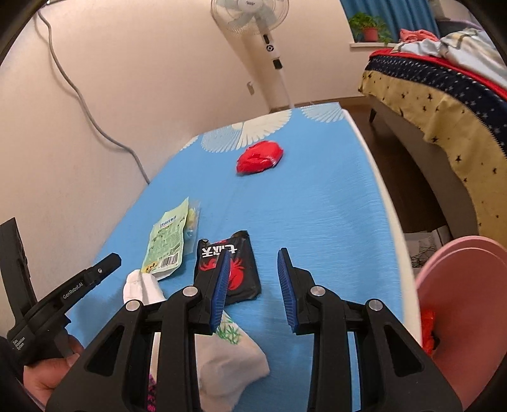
Depth check: which is nearer the camera, the white sock or the red crumpled ball?
the white sock
Length of the red crumpled ball (longest side)?
84 mm
